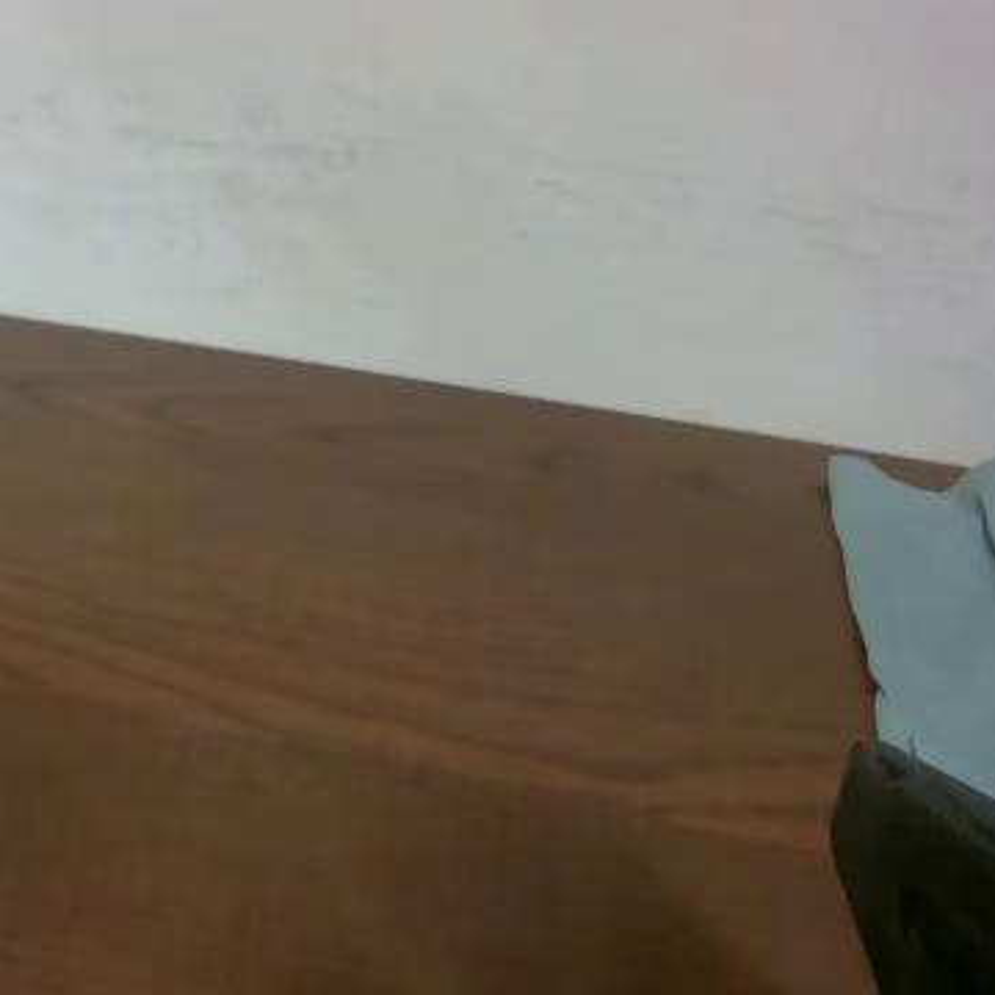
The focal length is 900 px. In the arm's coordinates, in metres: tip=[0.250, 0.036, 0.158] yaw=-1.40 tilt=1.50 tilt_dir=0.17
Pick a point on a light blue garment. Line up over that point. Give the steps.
Light blue garment: pixel (988, 659)
Going straight down, the gripper lands: below the image
Gap right in the image ≈ 0.280 m
Gap up in the image ≈ 0.254 m
Image right, in the arm's axes = (cos(yaw), sin(yaw)) = (cos(-1.40), sin(-1.40)) = (0.170, -0.985)
Image up, in the arm's axes = (-sin(yaw), cos(yaw)) = (0.985, 0.170)
Move = gap right × image right + gap up × image up = 0.280 × (0.170, -0.985) + 0.254 × (0.985, 0.170) = (0.298, -0.233) m
New position = tip + move = (0.250, 0.036) + (0.298, -0.233) = (0.548, -0.197) m
Length of the move = √(0.298² + (-0.233)²) = 0.378 m
Lined up to begin with (within 0.02 m)? 0.378 ≥ 0.02, so no
